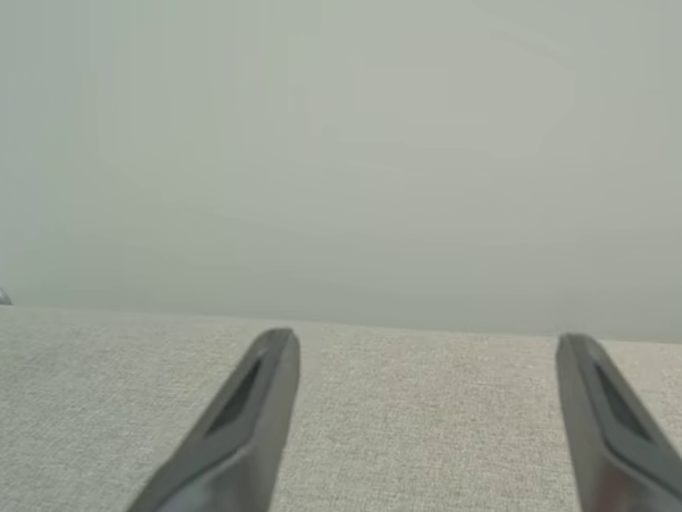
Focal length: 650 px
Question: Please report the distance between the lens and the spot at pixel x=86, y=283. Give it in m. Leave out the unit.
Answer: 0.855

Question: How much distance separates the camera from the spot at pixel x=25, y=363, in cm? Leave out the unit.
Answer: 45.8

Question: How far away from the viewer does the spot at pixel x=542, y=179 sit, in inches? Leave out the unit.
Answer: 24.4

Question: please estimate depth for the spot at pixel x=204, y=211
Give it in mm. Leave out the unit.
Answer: 752

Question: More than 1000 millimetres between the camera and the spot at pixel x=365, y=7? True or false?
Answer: False.

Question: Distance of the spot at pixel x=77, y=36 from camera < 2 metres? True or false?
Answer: True.

